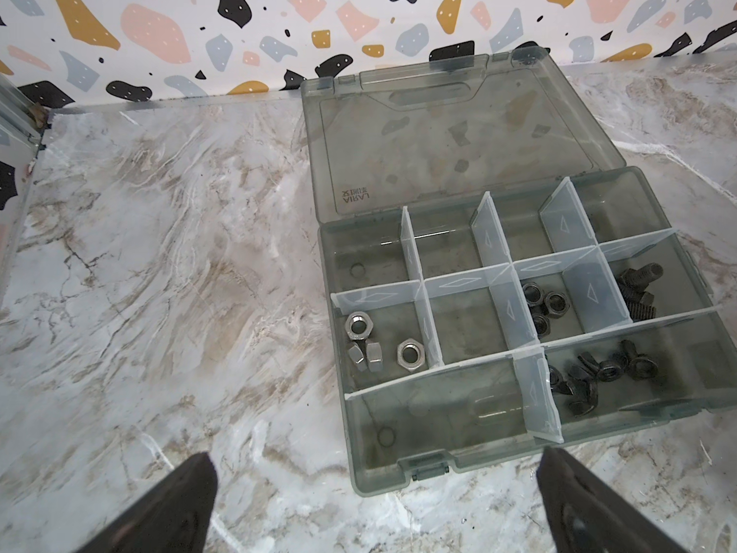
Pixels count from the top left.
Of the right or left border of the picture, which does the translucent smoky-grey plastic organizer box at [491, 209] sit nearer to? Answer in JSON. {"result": "right"}
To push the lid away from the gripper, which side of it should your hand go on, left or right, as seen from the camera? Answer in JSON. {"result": "left"}
